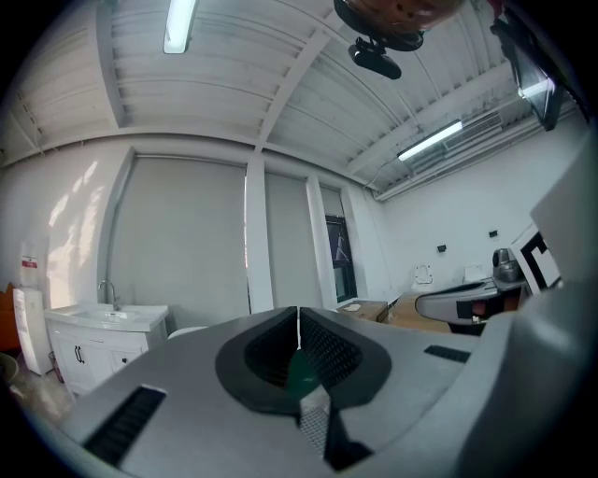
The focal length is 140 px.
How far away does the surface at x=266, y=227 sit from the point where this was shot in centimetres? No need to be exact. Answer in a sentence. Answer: The distance from the camera to the surface at x=266, y=227 comes out to 165 cm.
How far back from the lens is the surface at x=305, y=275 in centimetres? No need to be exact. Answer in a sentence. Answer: The distance from the camera to the surface at x=305, y=275 is 192 cm.
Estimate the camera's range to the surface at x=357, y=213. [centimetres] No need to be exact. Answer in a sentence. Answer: The depth at the surface at x=357, y=213 is 265 cm.
